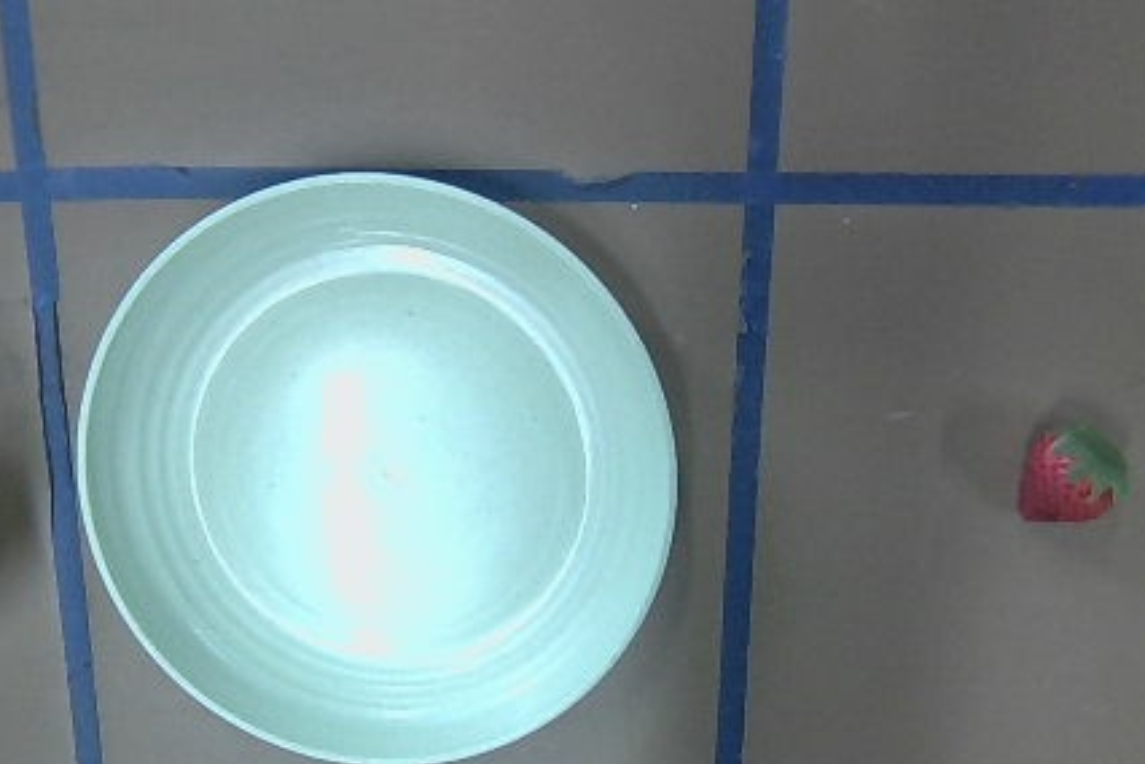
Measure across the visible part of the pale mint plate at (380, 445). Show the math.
Physical size ~ 19.6 cm
Opposite edges: (79, 470), (675, 470)
Apparent size = 675 - 79 = 596 px
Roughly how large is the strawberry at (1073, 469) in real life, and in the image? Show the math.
Physical size ~ 3.2 cm
Opposite edges: (1073, 426), (1073, 520)
Apparent size = 520 - 426 = 94 px
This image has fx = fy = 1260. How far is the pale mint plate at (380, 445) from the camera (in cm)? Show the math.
Depth = focal length * physical size / apparent size = 1260 * 19.6 / 596 = 41.4 cm
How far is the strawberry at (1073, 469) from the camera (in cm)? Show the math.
Depth = focal length * physical size / apparent size = 1260 * 3.2 / 94 = 42.9 cm
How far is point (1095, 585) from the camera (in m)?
0.44
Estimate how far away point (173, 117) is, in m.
0.41
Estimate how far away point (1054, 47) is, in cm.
38.9
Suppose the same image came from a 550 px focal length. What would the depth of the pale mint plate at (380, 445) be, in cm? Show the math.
Depth = focal length * physical size / apparent size = 550 * 19.6 / 596 = 18.1 cm
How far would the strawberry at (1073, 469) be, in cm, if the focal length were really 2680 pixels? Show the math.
Depth = focal length * physical size / apparent size = 2680 * 3.2 / 94 = 91.2 cm
